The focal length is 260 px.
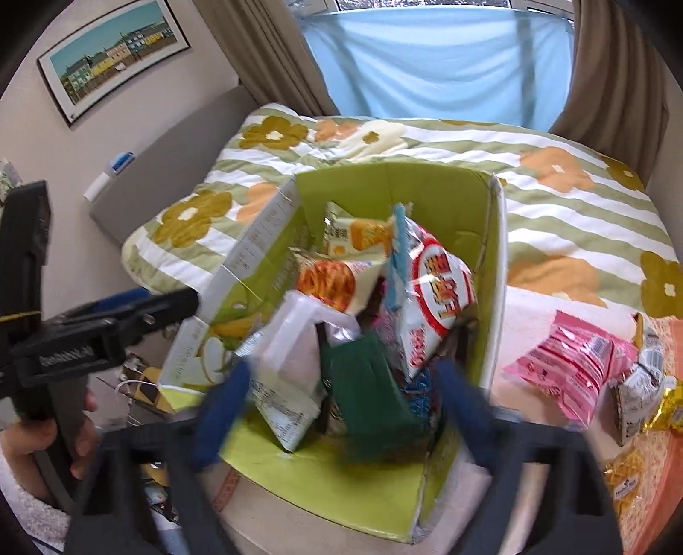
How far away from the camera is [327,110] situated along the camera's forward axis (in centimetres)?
116.0

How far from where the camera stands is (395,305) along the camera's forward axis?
17.0cm

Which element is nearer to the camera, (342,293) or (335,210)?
(342,293)

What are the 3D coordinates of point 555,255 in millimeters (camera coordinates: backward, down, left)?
(-437, -80, -477)

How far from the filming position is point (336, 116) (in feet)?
3.70

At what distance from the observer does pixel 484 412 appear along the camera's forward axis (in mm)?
75

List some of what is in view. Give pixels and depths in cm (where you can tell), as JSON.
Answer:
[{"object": "dark green packet", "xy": [366, 392], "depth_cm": 15.7}, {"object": "pink packet", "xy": [572, 363]}, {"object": "box", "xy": [427, 192], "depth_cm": 25.3}]

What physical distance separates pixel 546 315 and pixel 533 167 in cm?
65.7

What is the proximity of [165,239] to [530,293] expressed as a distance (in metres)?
0.93

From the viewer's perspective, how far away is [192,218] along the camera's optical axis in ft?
2.40

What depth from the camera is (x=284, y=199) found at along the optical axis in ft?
0.99

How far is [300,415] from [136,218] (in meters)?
1.03

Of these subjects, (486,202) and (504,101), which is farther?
(504,101)

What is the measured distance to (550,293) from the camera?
40.7 centimetres

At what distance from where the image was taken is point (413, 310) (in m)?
0.16

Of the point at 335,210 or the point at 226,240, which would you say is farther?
the point at 226,240

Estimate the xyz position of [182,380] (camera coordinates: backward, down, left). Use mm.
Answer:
(-210, 86, 154)

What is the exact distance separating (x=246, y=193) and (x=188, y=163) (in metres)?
0.46
